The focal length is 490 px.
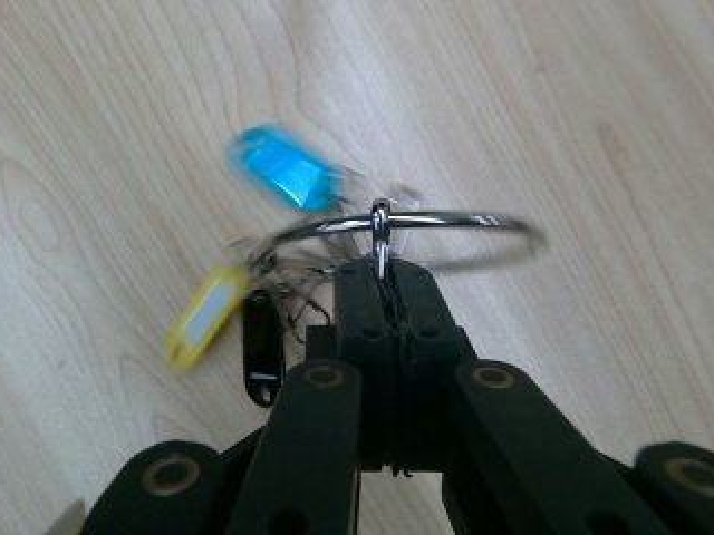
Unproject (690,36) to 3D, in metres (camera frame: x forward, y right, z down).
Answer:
(0.209, 0.140, -0.098)

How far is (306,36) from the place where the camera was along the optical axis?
0.661 feet

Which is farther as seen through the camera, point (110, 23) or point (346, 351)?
point (110, 23)

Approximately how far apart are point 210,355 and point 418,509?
0.108 meters

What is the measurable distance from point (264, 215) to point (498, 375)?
0.472 feet

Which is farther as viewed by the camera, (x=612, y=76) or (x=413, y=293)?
(x=612, y=76)

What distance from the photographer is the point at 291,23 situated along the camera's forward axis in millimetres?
201

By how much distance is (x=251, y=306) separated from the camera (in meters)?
0.194

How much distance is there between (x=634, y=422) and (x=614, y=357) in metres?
0.029

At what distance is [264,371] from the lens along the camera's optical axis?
0.641 feet

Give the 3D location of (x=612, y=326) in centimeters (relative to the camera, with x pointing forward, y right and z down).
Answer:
(20.8, 10.7, 2.5)

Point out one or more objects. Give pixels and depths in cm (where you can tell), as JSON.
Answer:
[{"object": "metal key ring", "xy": [422, 224]}, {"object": "blue tag", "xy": [288, 172], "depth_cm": 19.4}, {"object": "black tag", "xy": [262, 344], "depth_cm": 19.5}, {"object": "yellow tag", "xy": [204, 319], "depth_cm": 19.6}]

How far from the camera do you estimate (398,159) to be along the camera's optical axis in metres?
0.203

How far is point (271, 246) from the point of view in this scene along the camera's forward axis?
0.655 ft

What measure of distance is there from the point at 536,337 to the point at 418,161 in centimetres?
8.9

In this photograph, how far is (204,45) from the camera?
0.199 metres

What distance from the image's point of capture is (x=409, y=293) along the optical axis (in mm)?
98
